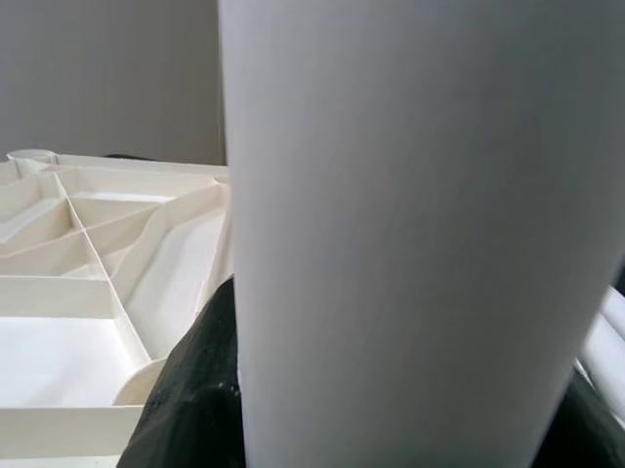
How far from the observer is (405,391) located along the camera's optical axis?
55 millimetres

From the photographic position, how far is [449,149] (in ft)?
0.143

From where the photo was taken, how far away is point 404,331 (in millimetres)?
51

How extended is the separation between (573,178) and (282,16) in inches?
1.48

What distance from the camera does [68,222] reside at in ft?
1.168

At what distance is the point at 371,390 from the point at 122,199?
41.0 cm

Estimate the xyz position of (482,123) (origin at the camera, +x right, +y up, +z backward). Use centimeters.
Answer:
(1.9, 1.1, -4.3)

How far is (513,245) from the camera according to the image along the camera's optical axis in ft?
0.155

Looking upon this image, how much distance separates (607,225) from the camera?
0.161 feet

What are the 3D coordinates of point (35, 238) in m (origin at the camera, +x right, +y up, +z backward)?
(-0.225, -0.011, -0.318)

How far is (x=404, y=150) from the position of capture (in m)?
0.044

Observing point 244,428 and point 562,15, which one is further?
point 244,428

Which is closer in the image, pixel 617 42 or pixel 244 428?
pixel 617 42

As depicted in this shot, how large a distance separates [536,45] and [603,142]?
0.044 ft

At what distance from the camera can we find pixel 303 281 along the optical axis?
0.052 meters

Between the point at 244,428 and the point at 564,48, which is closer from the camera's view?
the point at 564,48

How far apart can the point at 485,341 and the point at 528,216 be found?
0.058 feet

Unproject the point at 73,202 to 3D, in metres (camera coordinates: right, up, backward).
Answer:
(-0.229, 0.022, -0.376)

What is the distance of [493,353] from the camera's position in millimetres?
53
